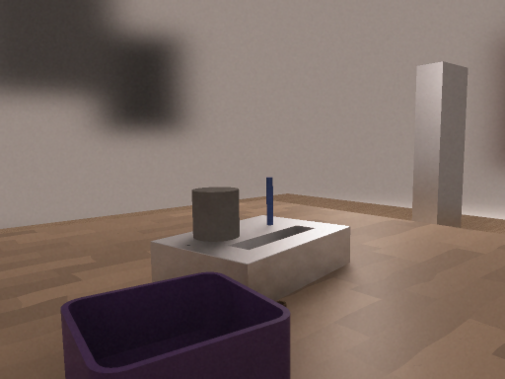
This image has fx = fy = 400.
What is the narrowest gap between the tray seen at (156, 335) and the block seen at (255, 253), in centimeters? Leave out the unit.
3.1
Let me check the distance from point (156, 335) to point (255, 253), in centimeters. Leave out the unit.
10.5
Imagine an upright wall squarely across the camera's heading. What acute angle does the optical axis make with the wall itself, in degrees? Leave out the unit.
84
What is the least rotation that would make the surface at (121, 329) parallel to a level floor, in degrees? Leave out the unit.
90
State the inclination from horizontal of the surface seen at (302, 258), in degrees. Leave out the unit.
90
